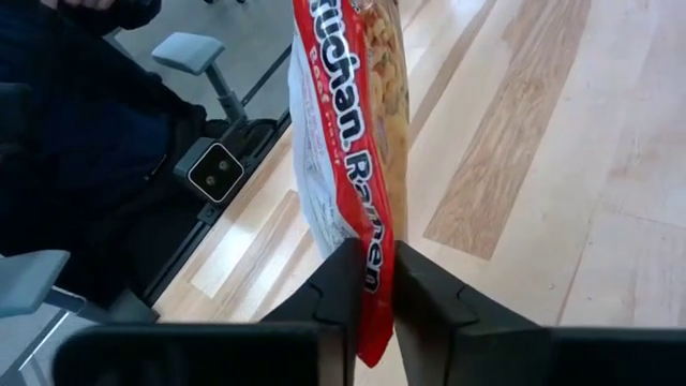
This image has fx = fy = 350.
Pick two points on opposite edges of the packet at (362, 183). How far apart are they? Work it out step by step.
True size ≈ 3.7 cm
Edge pixels: (297, 183), (404, 183)
Size in pixels = 404 − 297 = 107 px
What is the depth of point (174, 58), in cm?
78.2
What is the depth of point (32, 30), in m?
0.597
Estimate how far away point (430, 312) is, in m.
0.068
